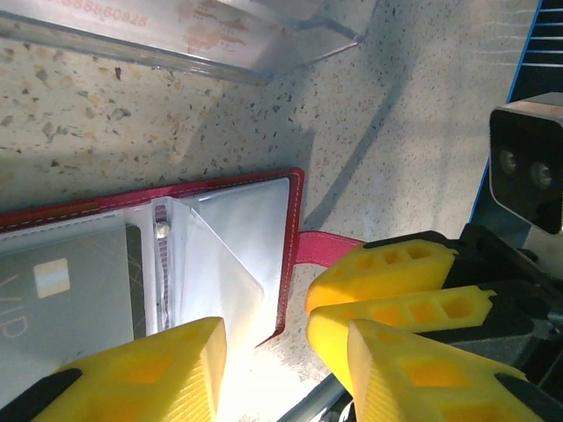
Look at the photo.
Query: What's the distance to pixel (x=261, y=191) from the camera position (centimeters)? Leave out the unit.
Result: 15.1
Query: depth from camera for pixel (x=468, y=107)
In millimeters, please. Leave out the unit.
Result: 369
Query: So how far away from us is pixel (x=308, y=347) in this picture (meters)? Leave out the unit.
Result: 0.260
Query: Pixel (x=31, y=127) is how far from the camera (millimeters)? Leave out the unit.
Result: 92
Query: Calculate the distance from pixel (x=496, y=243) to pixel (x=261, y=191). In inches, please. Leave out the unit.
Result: 4.2
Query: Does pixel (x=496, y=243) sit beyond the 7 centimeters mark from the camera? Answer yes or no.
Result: Yes.
